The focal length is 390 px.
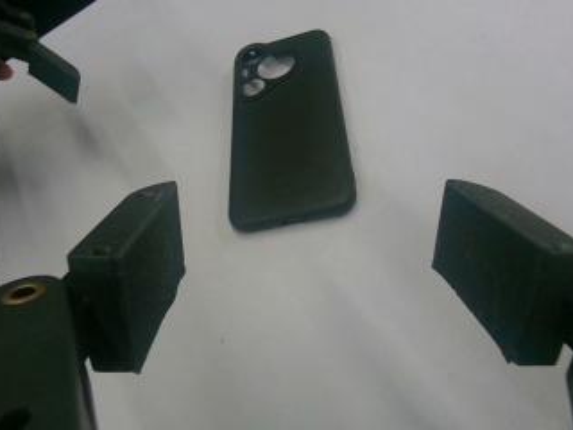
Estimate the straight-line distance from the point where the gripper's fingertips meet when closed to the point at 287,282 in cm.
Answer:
10.6

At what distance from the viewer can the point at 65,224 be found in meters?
0.29

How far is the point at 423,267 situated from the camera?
0.20 m

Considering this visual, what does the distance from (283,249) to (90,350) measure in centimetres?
15.4

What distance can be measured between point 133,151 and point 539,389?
294 millimetres

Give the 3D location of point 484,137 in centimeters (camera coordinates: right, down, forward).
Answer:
(11.4, -4.5, 22.5)

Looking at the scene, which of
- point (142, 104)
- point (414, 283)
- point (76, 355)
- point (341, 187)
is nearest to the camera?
point (76, 355)

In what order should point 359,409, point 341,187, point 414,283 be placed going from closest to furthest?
point 359,409
point 414,283
point 341,187

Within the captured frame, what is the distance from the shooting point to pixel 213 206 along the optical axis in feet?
0.83

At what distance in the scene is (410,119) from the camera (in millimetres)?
246

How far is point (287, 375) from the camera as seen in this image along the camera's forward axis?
18.9 centimetres

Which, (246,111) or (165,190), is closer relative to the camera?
(165,190)

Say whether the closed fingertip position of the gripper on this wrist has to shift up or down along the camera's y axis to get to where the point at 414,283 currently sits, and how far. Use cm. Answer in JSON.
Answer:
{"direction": "down", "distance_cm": 2.8}

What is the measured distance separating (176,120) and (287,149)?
0.11 m

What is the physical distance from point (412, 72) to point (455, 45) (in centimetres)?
3.5

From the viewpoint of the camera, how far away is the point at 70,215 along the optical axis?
289 millimetres

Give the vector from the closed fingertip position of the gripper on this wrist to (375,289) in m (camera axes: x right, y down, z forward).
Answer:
(0.037, 0.031, 0.085)

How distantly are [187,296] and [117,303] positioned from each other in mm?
160

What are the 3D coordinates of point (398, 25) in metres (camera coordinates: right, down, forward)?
(0.084, -0.142, 0.292)

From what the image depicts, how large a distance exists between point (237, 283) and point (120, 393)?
3.35 inches

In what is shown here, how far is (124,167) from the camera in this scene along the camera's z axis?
299mm

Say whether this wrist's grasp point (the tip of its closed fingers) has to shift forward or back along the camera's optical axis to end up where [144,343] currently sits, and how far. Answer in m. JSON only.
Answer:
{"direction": "back", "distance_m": 0.034}

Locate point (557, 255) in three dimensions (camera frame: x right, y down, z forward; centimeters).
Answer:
(4.9, 0.7, 7.0)

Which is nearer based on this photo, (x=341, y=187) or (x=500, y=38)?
(x=341, y=187)

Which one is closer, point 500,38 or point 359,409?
point 359,409

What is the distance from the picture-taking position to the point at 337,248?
0.21 m

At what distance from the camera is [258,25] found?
341mm
